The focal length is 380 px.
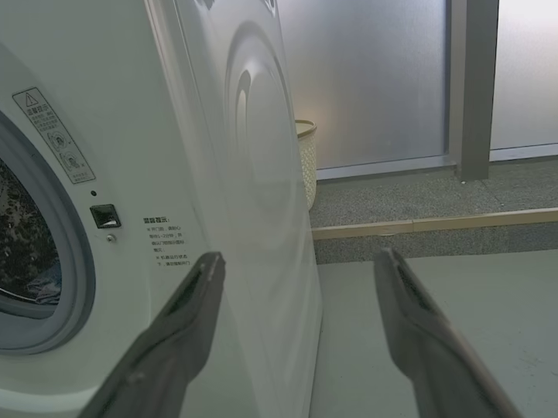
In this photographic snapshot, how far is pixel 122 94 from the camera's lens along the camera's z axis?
0.28m

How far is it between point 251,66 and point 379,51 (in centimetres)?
77.0

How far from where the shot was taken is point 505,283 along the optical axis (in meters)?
0.89

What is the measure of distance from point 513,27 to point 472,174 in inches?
16.59

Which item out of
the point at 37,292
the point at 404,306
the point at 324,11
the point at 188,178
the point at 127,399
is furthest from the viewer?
the point at 324,11

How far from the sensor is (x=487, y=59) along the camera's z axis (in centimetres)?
97.5

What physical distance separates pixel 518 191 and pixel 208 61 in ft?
3.38

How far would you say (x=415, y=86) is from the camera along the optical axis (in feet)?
3.65

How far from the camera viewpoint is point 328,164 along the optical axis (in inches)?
49.99

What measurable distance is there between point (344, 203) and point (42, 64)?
963 millimetres

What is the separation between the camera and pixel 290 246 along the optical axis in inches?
23.65

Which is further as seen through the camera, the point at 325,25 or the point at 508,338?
the point at 325,25

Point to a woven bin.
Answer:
(308,162)

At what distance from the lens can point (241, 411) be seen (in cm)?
40.9

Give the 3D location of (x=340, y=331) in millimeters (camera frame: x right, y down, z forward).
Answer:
(136, 272, 839)

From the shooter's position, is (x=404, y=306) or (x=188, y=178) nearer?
(x=404, y=306)

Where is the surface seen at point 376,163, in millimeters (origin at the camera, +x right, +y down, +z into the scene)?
(322, -151, 1244)

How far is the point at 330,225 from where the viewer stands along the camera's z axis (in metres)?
1.06
